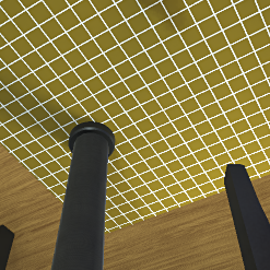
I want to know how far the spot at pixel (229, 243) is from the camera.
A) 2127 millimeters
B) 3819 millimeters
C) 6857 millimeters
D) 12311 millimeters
A)
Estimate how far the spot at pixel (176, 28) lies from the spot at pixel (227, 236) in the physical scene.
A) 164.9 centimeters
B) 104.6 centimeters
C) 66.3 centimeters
A)
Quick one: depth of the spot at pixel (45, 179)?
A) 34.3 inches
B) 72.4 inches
A)
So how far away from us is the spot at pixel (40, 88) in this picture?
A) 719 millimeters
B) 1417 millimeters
A)
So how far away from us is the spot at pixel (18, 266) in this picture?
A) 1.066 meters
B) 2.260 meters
B)
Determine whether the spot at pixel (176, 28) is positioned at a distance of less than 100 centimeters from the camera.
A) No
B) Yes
B)
